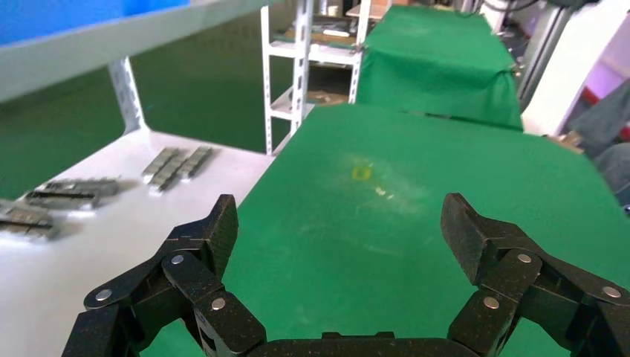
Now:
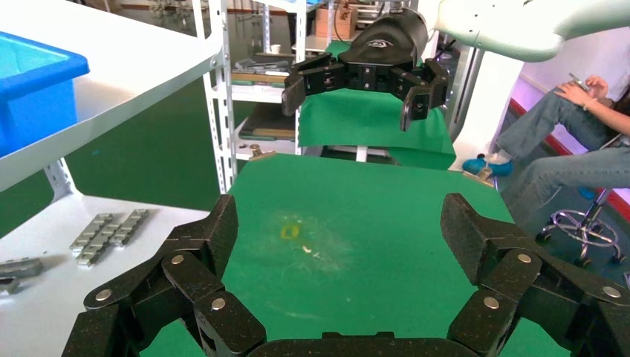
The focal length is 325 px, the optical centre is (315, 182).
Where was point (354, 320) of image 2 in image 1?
[435, 262]
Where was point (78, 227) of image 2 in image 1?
[148, 157]
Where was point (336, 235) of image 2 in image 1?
[411, 181]
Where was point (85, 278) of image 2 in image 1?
[155, 203]
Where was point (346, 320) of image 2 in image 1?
[426, 260]
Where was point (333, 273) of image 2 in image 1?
[410, 215]
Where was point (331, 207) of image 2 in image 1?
[404, 154]
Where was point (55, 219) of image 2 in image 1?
[127, 149]
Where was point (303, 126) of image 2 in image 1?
[361, 87]
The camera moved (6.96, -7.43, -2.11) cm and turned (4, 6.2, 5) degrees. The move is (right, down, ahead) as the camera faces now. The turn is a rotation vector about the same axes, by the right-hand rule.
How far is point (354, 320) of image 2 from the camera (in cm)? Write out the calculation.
Match in image 1: (435, 262)
Lens distortion: small
With the camera's turn undone = (435, 262) rotated by (-4, -6.2, -5) degrees = (406, 274)
Parallax in x = 406 - 354 = 52 px
Pixels from centre = 406 - 315 = 91 px
Depth = (focal length · move right - pixels from centre · move ahead) / parallax = (325 · 6.96 - 91 · (-2.11)) / 52 = (2262 - (-192.01)) / 52 = 2454.01 / 52 = 47.2 cm
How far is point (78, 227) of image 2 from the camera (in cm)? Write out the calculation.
Match in image 1: (148, 157)
Lens distortion: small
With the camera's turn undone = (148, 157) rotated by (-4, -6.2, -5) degrees = (100, 196)
Parallax in y = 196 - 227 = -31 px
Pixels from centre = 196 - 182 = 14 px
Depth = (focal length · move down - pixels from centre · move ahead) / parallax = (325 · (-7.43) - 14 · (-2.11)) / (-31) = (-2414.75 - (-29.54)) / (-31) = -2385.21 / (-31) = 76.9 cm
